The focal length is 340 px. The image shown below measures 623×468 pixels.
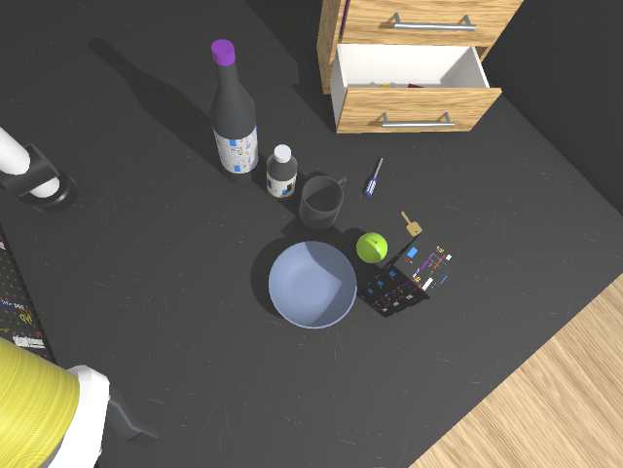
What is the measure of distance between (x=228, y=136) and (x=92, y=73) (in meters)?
0.467

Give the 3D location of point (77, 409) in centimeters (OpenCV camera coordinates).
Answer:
(-13.4, 10.0, 19.4)

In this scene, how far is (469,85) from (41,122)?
96.1 centimetres

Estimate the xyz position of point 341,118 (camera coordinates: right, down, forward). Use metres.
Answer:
(0.064, -0.251, 0.741)

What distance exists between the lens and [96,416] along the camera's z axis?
0.200 meters

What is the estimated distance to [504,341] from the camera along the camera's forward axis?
2.174 ft

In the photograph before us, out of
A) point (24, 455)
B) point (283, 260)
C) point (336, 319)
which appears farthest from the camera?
point (283, 260)

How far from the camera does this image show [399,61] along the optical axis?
81.6 cm

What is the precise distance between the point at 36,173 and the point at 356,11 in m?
0.635

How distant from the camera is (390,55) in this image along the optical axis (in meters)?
0.795

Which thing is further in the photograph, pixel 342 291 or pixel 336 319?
pixel 342 291

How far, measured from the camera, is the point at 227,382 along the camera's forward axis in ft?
1.918

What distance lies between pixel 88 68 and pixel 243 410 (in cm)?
82.2

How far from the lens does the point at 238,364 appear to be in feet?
1.959

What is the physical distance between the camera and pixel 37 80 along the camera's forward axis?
0.766 metres

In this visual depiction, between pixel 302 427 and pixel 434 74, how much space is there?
0.850 metres

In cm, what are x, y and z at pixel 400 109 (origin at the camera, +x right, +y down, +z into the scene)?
(19.2, -26.7, 73.4)

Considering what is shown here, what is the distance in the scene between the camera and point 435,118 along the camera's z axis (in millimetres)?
774

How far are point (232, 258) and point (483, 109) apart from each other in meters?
0.637

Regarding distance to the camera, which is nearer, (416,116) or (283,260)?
(283,260)

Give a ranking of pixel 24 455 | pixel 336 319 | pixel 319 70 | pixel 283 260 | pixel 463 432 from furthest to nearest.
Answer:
1. pixel 463 432
2. pixel 319 70
3. pixel 283 260
4. pixel 336 319
5. pixel 24 455

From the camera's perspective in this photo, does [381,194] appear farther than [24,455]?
Yes

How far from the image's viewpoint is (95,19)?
84.9 centimetres
